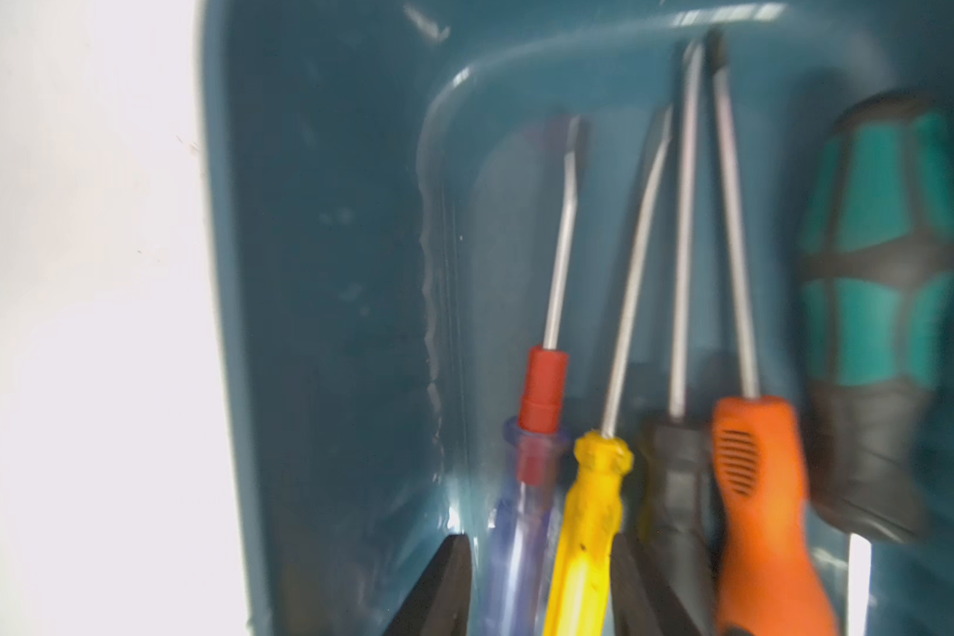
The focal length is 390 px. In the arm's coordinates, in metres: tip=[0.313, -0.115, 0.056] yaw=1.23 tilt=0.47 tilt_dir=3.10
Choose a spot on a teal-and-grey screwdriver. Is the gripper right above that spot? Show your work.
Teal-and-grey screwdriver: at (880, 285)
Where the gripper would land: (532, 482)
Gap right in the picture ≈ 0.083 m
Gap up in the picture ≈ 0.057 m
Picture right, in the arm's axes = (cos(yaw), sin(yaw)) = (cos(1.23), sin(1.23)) = (0.334, 0.942)
Picture up, in the arm's axes = (-sin(yaw), cos(yaw)) = (-0.942, 0.334)
Move = gap right × picture right + gap up × picture up = 0.083 × (0.334, 0.942) + 0.057 × (-0.942, 0.334) = (-0.026, 0.097) m
Goal = tip + move = (0.313, -0.115) + (-0.026, 0.097) = (0.287, -0.018) m
Distance to move = √((-0.026)² + 0.097²) = 0.100 m
Lined up (within 0.02 m)? 0.100 ≥ 0.02, so no
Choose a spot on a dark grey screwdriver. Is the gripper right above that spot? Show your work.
Dark grey screwdriver: at (675, 478)
Where the gripper would land: (532, 482)
Gap right in the picture ≈ 0.042 m
Gap up in the picture ≈ 0.008 m
Picture right, in the arm's axes = (cos(yaw), sin(yaw)) = (cos(1.23), sin(1.23)) = (0.334, 0.942)
Picture up, in the arm's axes = (-sin(yaw), cos(yaw)) = (-0.942, 0.334)
Move = gap right × picture right + gap up × picture up = 0.042 × (0.334, 0.942) + 0.008 × (-0.942, 0.334) = (0.006, 0.042) m
Goal = tip + move = (0.313, -0.115) + (0.006, 0.042) = (0.319, -0.073) m
Distance to move = √(0.006² + 0.042²) = 0.042 m
Lined up (within 0.02 m)? 0.042 ≥ 0.02, so no
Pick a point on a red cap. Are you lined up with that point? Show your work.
Red cap: at (538, 393)
Where the gripper would land: (532, 482)
Gap right in the picture ≈ 0.003 m
Gap up in the picture ≈ 0.028 m
Picture right, in the arm's axes = (cos(yaw), sin(yaw)) = (cos(1.23), sin(1.23)) = (0.334, 0.942)
Picture up, in the arm's axes = (-sin(yaw), cos(yaw)) = (-0.942, 0.334)
Move = gap right × picture right + gap up × picture up = 0.003 × (0.334, 0.942) + 0.028 × (-0.942, 0.334) = (-0.025, 0.012) m
Goal = tip + move = (0.313, -0.115) + (-0.025, 0.012) = (0.288, -0.103) m
Distance to move = √((-0.025)² + 0.012²) = 0.028 m
Lined up (within 0.02 m)? 0.028 ≥ 0.02, so no
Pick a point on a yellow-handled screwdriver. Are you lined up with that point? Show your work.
Yellow-handled screwdriver: at (591, 528)
Where the gripper would land: (532, 482)
Gap right in the picture ≈ 0.018 m
Gap up in the picture ≈ -0.009 m
Picture right, in the arm's axes = (cos(yaw), sin(yaw)) = (cos(1.23), sin(1.23)) = (0.334, 0.942)
Picture up, in the arm's axes = (-sin(yaw), cos(yaw)) = (-0.942, 0.334)
Move = gap right × picture right + gap up × picture up = 0.018 × (0.334, 0.942) + (-0.009) × (-0.942, 0.334) = (0.014, 0.014) m
Goal = tip + move = (0.313, -0.115) + (0.014, 0.014) = (0.327, -0.101) m
Distance to move = √(0.014² + 0.014²) = 0.01980 m
Lined up (within 0.02 m)? 0.01980 < 0.02, so yes
